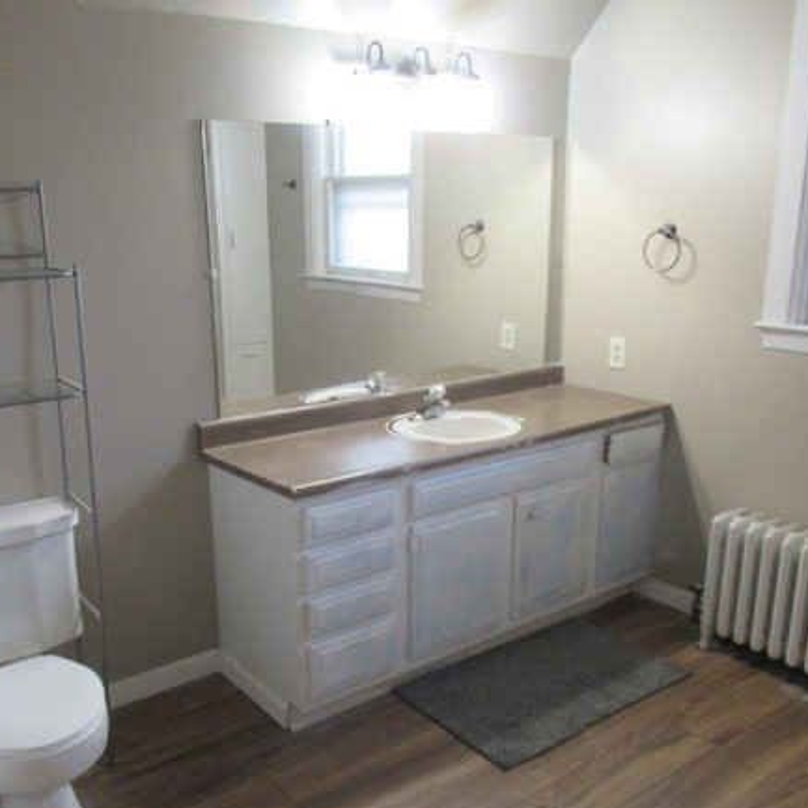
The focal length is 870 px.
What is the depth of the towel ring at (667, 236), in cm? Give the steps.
Opposite edges: (663, 223), (663, 275)
True span ≈ 18.9 cm
Span in pixels = 275 - 223 = 52 px
Distance = focal length * true span / span in pixels = 870 * 18.9 / 52 = 316.2 cm
